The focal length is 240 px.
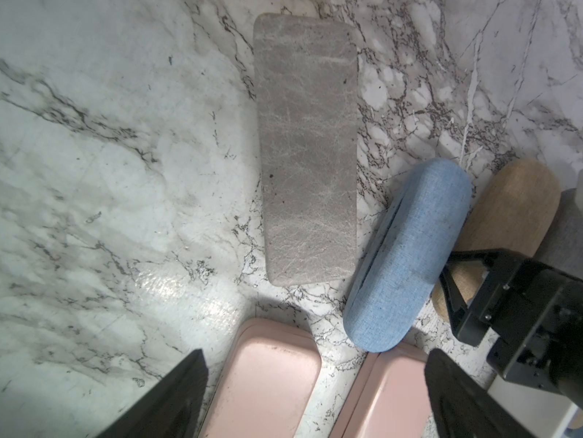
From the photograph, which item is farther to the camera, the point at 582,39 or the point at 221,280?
the point at 582,39

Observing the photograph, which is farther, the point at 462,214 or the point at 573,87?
the point at 573,87

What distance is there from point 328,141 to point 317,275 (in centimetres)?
8.6

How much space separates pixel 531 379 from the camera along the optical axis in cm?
12.4

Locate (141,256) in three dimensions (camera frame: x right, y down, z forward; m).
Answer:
(-0.106, 0.025, 0.182)

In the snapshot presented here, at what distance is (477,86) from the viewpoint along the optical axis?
0.679 ft

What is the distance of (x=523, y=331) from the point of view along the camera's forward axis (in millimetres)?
119

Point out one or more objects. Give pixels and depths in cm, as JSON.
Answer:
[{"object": "flat grey rectangular case", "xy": [310, 152], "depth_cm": 16.0}]

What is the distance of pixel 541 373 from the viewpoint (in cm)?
12.3

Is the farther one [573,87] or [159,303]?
[573,87]

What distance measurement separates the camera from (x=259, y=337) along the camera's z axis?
175mm

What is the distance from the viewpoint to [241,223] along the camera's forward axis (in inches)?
7.50

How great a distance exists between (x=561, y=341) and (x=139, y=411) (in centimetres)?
19.1

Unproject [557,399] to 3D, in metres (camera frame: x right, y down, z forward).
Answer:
(0.228, 0.145, 0.189)

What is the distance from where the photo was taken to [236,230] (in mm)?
191

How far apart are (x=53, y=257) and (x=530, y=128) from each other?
407mm

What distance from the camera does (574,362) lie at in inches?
4.32

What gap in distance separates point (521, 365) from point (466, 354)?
0.152 meters
